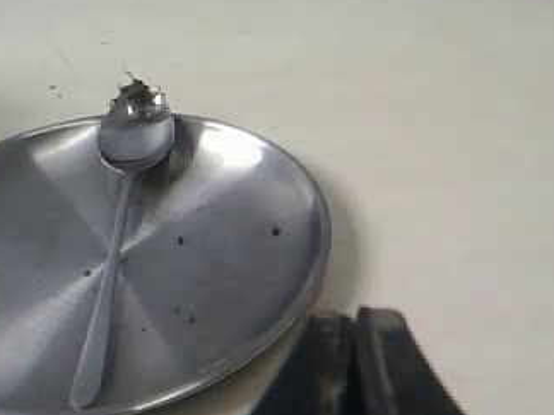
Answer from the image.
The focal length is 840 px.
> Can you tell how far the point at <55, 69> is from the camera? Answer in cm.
54.9 centimetres
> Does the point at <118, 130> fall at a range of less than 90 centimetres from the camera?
Yes
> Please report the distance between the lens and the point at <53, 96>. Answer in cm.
52.2 centimetres
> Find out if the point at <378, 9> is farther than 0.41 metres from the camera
Yes
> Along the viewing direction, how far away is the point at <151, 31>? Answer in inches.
23.2 inches
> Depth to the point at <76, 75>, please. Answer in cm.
54.2 centimetres
